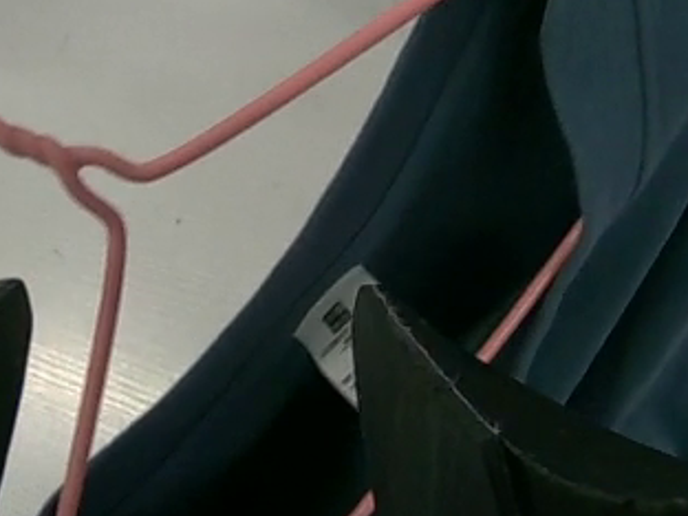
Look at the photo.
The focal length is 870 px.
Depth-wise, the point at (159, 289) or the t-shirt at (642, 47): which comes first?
the t-shirt at (642, 47)
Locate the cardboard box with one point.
No cardboard box in view, so I can't say.
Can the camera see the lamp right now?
no
